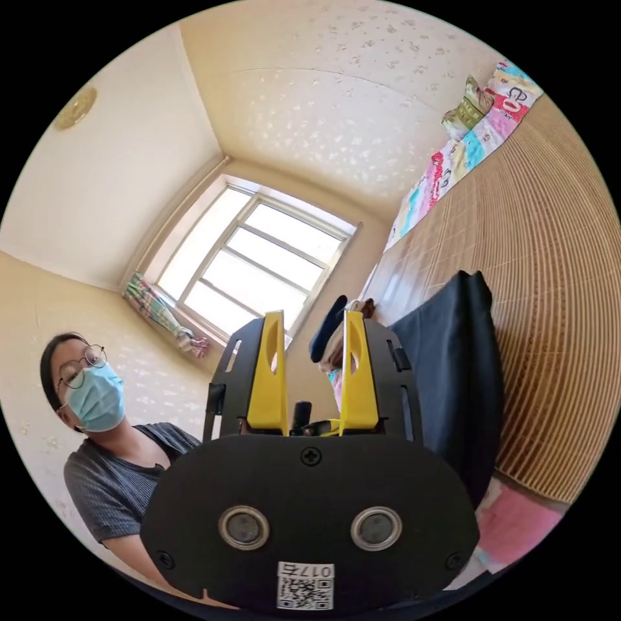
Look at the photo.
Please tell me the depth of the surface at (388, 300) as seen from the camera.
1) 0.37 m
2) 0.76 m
2
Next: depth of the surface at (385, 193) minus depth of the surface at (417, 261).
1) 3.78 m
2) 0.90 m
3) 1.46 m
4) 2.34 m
2
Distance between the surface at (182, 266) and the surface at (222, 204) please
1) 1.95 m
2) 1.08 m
2
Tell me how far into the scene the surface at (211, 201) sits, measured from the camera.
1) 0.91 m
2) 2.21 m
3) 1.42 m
2
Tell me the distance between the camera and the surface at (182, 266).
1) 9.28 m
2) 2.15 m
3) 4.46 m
2
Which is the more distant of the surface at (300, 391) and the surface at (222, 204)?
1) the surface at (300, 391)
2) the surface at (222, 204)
2
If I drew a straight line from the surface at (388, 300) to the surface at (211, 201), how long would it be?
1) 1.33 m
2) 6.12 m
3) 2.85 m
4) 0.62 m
3
